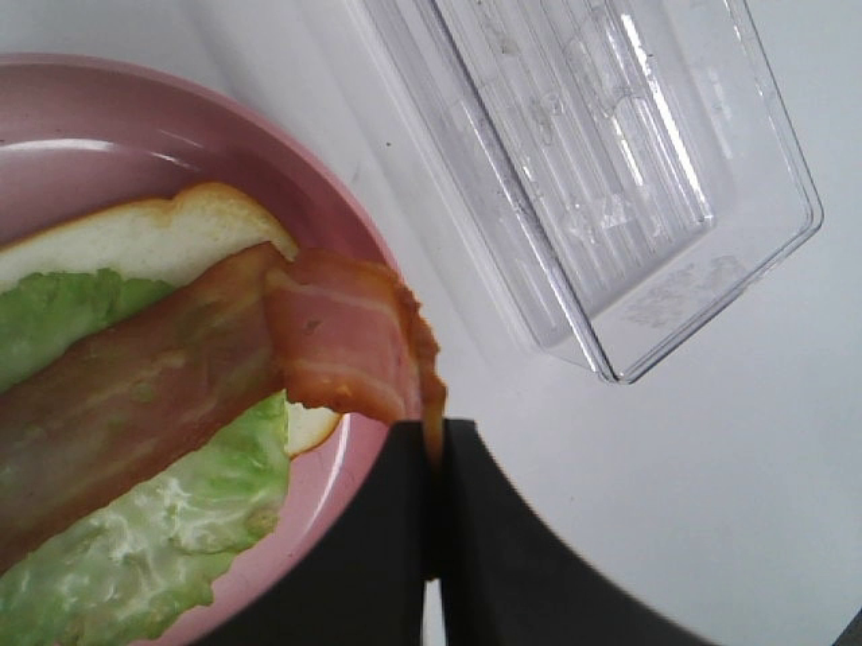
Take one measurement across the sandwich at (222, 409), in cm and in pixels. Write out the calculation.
Actual size ≈ 12.4 cm
Opposite edges: (222, 185), (222, 572)
Size in the image = 572 - 185 = 387 px
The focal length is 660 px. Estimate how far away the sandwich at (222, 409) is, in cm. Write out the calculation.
Distance = focal length * actual size / size in the image = 660 * 12.4 / 387 = 21.1 cm
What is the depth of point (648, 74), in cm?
31.4
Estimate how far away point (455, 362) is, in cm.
27.8
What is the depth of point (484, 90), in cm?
27.8
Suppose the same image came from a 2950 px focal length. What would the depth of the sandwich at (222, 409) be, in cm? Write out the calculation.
Distance = focal length * actual size / size in the image = 2950 * 12.4 / 387 = 94.5 cm
